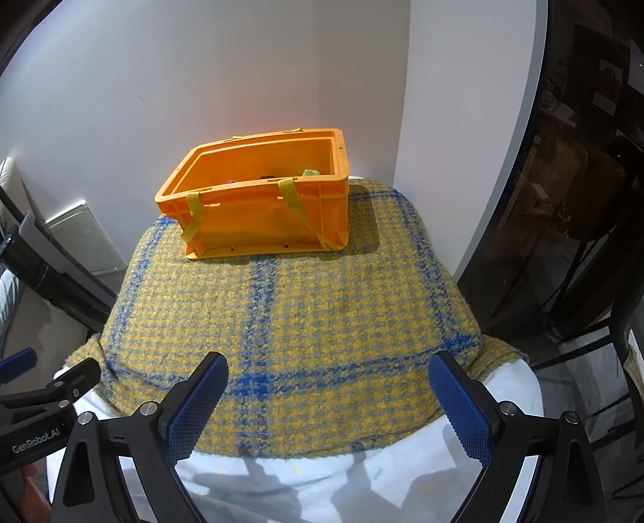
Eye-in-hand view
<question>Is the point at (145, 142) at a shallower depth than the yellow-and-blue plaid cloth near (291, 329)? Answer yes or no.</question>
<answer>no</answer>
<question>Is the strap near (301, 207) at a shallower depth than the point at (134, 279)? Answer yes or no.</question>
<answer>yes</answer>
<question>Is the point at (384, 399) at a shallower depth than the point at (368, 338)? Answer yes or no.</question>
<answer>yes</answer>
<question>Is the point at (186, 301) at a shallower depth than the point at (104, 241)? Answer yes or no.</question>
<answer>yes</answer>
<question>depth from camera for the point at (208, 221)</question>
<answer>372 mm</answer>
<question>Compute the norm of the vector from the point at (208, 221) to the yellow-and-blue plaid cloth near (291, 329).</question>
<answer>206 mm</answer>
